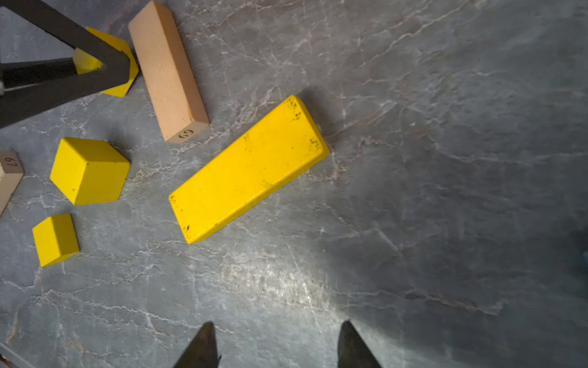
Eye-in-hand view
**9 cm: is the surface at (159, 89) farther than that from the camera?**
Yep

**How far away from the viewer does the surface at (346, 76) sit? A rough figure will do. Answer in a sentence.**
The surface at (346, 76) has a depth from the camera of 13 cm.

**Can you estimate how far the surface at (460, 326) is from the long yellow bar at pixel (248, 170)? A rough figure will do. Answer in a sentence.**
Measured in 3D, the distance from the long yellow bar at pixel (248, 170) to the surface at (460, 326) is 11 cm.

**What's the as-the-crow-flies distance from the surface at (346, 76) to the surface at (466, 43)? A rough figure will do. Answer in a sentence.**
Between the surface at (346, 76) and the surface at (466, 43), the distance is 5 cm.

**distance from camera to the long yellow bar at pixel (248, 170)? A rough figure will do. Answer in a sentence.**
The distance between the camera and the long yellow bar at pixel (248, 170) comes out to 13 cm.

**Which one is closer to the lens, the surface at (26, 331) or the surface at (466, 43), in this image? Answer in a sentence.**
Of the surface at (26, 331) and the surface at (466, 43), the lower depth value goes to the surface at (466, 43).

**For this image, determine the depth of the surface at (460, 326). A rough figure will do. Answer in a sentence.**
The distance between the camera and the surface at (460, 326) comes out to 12 cm.

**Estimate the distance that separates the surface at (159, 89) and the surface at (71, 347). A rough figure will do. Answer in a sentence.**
The actual distance between the surface at (159, 89) and the surface at (71, 347) is close to 21 cm.

